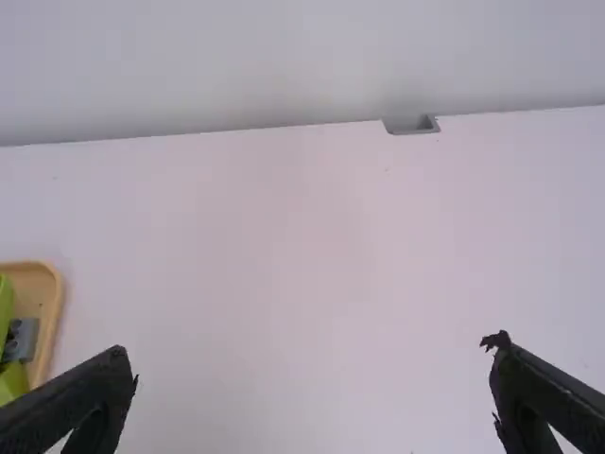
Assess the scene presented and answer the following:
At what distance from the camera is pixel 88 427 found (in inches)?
3.19

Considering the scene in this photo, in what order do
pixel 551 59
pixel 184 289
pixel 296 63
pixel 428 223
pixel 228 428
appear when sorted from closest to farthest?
pixel 228 428, pixel 184 289, pixel 428 223, pixel 296 63, pixel 551 59

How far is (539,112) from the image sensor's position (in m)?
0.480

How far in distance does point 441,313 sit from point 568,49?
1.259 feet

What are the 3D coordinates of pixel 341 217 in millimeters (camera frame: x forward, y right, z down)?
(356, 30, -13)

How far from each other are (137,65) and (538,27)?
17.56 inches

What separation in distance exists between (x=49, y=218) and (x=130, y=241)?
86 millimetres

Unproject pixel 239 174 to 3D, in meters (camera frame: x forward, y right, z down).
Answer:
(0.387, -0.074, -0.059)

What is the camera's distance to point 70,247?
0.322 meters

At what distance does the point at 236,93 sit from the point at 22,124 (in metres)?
0.242

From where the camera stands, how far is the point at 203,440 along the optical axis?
9.33 inches

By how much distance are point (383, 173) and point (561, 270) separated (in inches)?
7.45

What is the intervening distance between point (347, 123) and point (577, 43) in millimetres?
292

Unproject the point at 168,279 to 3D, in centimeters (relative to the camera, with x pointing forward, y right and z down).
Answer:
(30.7, -11.8, 4.1)

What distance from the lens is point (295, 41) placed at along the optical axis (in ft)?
1.268

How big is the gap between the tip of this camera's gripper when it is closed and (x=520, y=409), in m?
0.049

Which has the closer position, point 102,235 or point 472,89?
point 102,235

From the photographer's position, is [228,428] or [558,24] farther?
[558,24]

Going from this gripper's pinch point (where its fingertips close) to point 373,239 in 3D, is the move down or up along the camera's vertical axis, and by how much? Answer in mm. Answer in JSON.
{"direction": "up", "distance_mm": 26}

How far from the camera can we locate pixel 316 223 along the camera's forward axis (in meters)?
0.350

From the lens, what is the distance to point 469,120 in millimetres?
462

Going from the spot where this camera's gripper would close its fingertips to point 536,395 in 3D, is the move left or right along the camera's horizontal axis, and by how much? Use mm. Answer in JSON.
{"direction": "right", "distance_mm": 47}

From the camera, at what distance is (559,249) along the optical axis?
1.124 feet

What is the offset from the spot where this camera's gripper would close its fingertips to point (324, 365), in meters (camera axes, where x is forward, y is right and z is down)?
(0.175, 0.010, 0.064)

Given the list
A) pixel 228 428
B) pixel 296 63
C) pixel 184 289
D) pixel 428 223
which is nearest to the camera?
pixel 228 428

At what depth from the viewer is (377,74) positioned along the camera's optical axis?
1.416 ft
